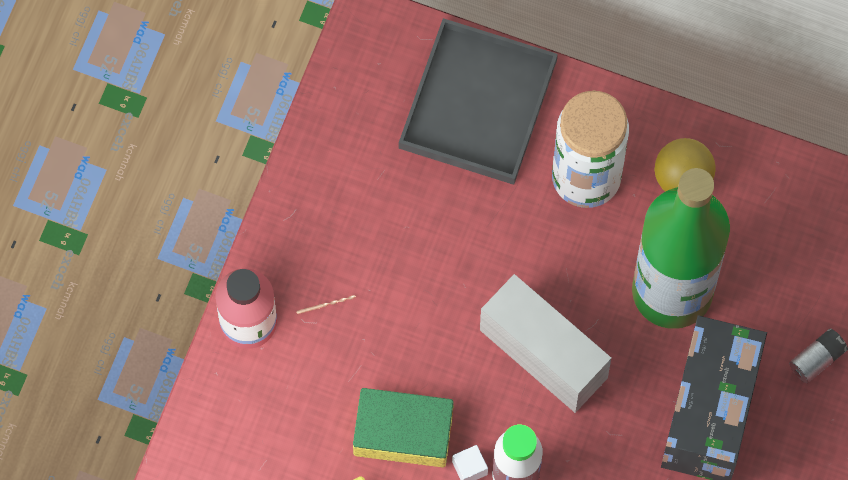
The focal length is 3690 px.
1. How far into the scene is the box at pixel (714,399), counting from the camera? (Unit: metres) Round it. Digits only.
3.3
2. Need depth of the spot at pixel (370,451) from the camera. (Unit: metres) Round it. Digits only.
3.4
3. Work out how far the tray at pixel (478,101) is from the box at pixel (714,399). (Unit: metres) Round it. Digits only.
0.4
